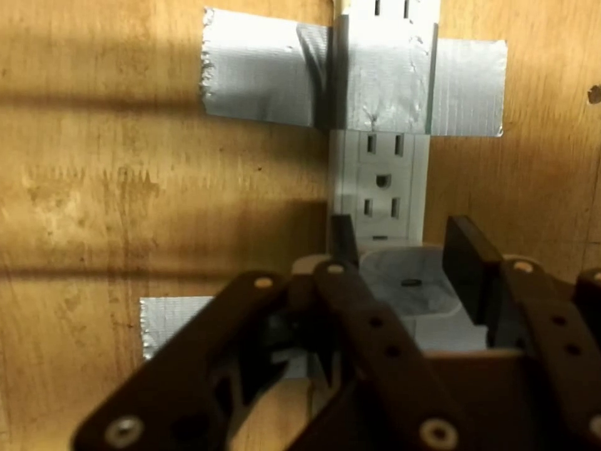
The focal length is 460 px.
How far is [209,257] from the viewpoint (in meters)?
0.24

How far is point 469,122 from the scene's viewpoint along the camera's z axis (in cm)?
23.5

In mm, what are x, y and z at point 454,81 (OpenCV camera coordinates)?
(79, -74, 231)

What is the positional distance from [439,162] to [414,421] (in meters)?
0.19

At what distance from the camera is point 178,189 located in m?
0.23

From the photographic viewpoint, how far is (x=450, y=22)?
0.23m

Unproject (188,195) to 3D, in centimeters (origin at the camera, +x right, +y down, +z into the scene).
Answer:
(-5.5, -1.5, 23.0)

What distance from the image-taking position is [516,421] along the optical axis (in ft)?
0.25

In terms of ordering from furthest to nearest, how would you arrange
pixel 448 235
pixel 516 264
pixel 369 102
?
pixel 369 102, pixel 448 235, pixel 516 264

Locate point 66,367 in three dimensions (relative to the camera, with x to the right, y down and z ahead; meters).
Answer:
(-0.117, 0.071, 0.237)

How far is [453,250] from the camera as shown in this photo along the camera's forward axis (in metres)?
0.16

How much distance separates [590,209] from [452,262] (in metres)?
0.14

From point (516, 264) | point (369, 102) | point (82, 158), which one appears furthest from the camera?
point (82, 158)

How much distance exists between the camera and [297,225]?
0.776ft

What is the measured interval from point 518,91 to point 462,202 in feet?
0.21

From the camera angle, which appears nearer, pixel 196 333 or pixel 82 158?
pixel 196 333

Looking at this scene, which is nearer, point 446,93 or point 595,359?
point 595,359

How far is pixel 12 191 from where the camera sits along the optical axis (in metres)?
0.22

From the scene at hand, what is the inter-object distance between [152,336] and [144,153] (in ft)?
0.30

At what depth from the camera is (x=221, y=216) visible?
0.23m

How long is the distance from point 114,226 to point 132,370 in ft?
0.24

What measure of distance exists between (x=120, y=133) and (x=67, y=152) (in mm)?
25

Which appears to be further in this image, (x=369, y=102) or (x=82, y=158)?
(x=82, y=158)
